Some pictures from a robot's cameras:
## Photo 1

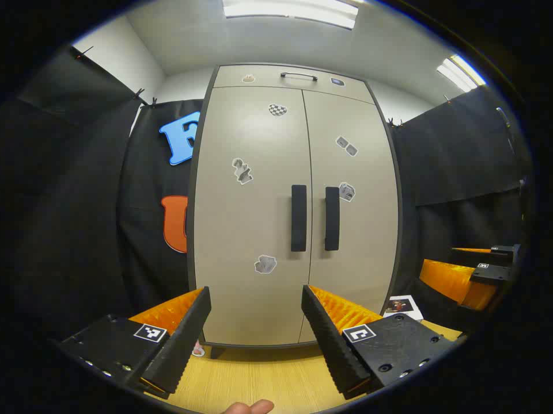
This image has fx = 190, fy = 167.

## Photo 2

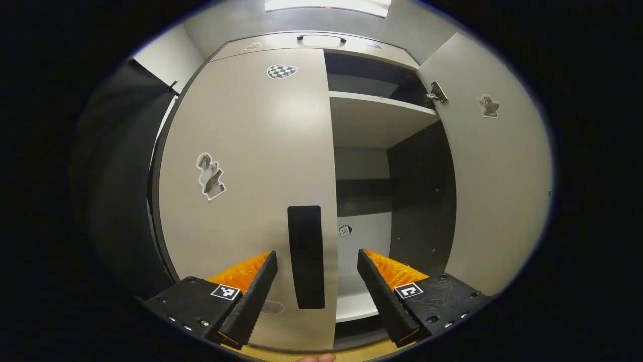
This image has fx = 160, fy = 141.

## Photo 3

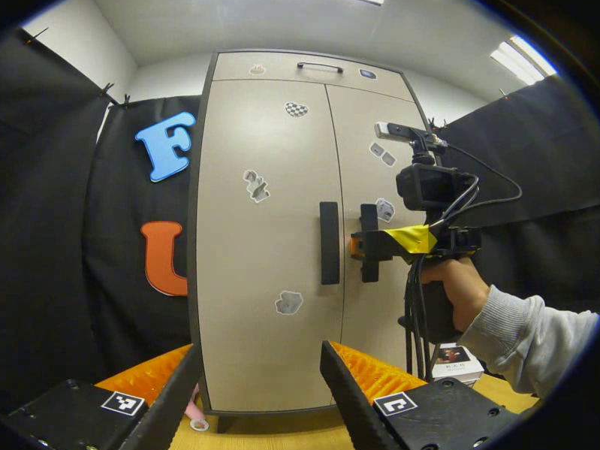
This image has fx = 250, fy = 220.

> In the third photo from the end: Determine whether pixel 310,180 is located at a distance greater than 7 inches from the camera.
yes
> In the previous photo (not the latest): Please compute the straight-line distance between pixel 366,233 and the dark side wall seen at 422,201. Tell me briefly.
I get 8.8 inches.
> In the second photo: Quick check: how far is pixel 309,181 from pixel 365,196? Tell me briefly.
~14.4 inches
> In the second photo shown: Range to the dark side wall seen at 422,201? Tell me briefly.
13.2 inches from the camera.
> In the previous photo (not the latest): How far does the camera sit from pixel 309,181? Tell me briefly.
Depth: 6.6 inches.
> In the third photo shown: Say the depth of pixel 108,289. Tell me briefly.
25.0 inches, roughly.
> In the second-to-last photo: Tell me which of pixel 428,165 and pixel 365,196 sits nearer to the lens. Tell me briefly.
Pixel 428,165 sits closer.
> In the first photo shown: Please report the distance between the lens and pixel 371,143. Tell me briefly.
Around 16.3 inches.
